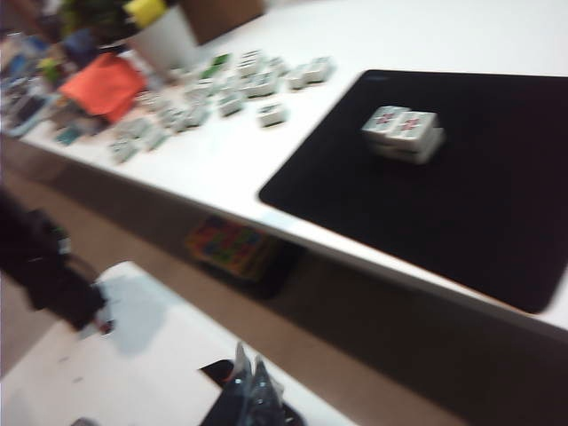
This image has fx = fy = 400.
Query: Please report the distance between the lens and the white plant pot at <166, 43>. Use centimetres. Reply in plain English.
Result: From the lens, the white plant pot at <166, 43> is about 92.1 cm away.
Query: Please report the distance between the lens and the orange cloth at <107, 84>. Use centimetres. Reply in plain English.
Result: From the lens, the orange cloth at <107, 84> is about 94.4 cm away.
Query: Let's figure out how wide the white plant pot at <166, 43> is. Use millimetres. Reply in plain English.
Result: The white plant pot at <166, 43> has a width of 126 mm.
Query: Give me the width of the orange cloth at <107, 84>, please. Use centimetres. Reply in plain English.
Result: The true width of the orange cloth at <107, 84> is 15.6 cm.
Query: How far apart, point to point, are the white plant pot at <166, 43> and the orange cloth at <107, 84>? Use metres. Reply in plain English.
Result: The estimated distance from the orange cloth at <107, 84> to the white plant pot at <166, 43> is 0.168 m.
